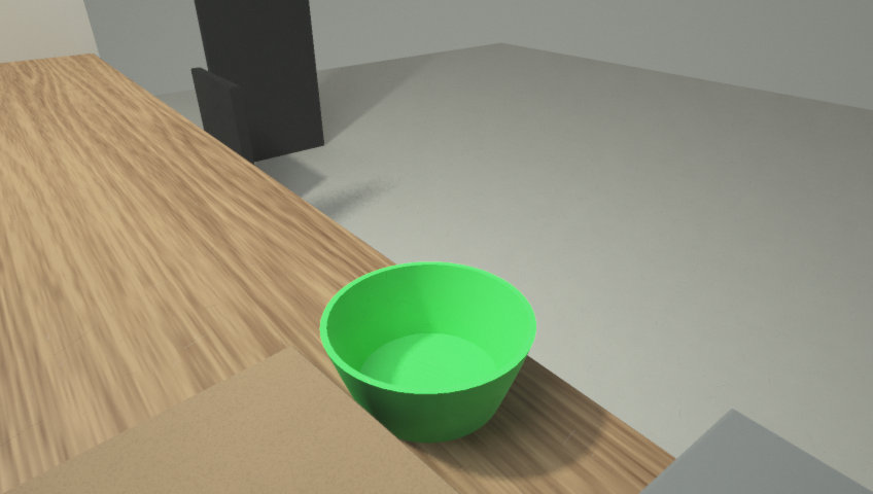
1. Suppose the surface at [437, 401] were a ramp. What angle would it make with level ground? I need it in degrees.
74
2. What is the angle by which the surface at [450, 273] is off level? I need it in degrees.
75
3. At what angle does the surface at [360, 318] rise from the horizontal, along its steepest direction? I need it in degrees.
73
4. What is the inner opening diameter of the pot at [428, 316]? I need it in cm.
11
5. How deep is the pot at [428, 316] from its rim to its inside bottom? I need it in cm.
4
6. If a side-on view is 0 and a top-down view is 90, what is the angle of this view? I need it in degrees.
29
